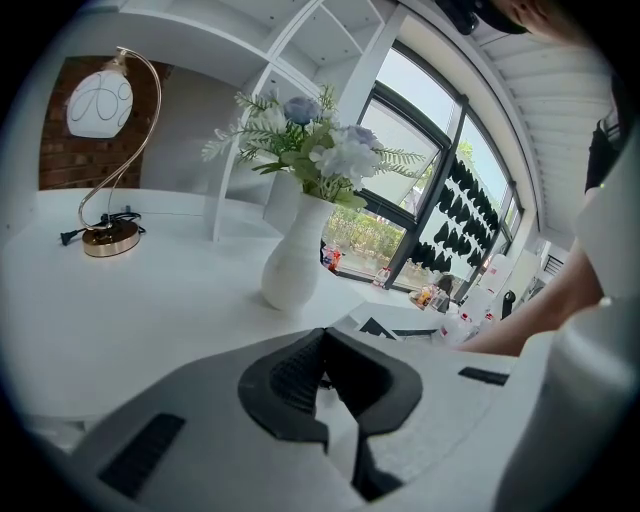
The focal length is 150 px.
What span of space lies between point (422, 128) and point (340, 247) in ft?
4.238

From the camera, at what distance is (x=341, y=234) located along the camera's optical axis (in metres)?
1.301

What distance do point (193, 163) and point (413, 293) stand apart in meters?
2.062

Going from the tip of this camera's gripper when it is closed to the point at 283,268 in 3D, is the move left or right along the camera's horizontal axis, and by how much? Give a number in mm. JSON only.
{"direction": "left", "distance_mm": 67}

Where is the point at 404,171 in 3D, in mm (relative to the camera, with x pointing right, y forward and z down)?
(121, 189, -123)

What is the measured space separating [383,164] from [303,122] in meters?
0.110

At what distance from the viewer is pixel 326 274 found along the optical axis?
1.522 ft

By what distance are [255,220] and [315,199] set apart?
56.2cm

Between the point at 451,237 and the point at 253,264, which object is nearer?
the point at 253,264

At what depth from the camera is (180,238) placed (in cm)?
32.2

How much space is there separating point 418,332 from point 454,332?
0.455 meters

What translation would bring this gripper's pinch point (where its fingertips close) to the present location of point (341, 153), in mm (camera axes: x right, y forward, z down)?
(13, 31, -161)

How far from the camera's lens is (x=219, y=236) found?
0.415m

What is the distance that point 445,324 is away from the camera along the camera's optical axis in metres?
1.445

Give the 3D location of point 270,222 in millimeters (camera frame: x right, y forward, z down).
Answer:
(-233, 664, -150)

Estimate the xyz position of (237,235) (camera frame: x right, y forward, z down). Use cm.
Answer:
(-28.3, 47.0, -6.6)

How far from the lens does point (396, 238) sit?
139.1 cm

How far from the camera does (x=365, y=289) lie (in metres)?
1.291

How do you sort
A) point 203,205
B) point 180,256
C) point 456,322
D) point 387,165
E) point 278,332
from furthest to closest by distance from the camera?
point 456,322
point 203,205
point 180,256
point 278,332
point 387,165

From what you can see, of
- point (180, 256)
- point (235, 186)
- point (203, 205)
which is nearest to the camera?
point (180, 256)

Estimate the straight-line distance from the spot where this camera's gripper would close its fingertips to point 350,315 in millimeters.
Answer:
327

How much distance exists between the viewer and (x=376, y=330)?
19.3cm

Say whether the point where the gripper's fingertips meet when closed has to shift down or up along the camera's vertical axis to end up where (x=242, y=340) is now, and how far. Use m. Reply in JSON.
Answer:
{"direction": "down", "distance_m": 0.067}

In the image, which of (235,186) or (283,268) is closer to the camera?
(283,268)

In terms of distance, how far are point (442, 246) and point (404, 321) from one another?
963mm

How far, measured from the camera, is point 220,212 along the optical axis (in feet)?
1.187

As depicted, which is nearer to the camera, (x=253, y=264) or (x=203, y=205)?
(x=253, y=264)
